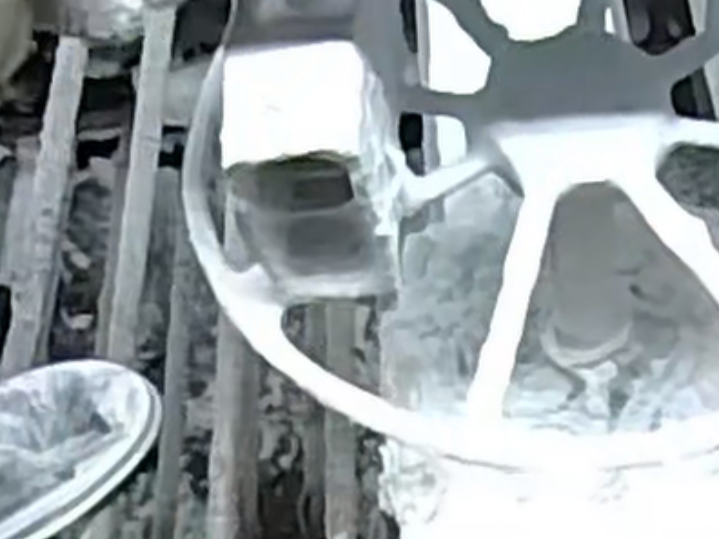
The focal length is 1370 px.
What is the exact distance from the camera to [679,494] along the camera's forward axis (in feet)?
1.948

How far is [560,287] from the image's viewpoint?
604 mm

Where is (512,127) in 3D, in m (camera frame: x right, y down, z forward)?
(0.054, -0.050, 0.479)

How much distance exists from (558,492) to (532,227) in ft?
0.589

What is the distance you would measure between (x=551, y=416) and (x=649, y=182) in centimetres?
17.8

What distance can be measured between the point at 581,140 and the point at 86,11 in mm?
178

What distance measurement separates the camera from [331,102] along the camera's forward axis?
410 millimetres

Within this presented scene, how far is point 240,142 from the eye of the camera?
1.341 feet

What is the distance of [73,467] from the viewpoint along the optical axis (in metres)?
0.780

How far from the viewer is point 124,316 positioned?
86.6 cm

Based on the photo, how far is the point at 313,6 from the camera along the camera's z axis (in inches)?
16.72

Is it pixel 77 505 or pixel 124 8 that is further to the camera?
pixel 77 505

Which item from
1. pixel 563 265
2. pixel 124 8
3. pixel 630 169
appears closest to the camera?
pixel 124 8

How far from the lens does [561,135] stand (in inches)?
18.72

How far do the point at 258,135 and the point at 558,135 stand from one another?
0.396ft

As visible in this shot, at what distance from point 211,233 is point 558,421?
7.98 inches

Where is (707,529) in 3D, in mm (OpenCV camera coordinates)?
(150, 112, 584)

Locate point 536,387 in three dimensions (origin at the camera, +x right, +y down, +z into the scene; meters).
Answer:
(0.081, 0.054, 0.621)

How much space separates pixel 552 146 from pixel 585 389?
0.547ft

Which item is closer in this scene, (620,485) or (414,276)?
(620,485)

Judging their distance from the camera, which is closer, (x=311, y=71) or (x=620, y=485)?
(x=311, y=71)

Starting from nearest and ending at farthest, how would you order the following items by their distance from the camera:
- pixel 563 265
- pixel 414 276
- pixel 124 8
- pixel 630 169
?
pixel 124 8 → pixel 630 169 → pixel 563 265 → pixel 414 276

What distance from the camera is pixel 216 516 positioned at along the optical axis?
0.769 meters
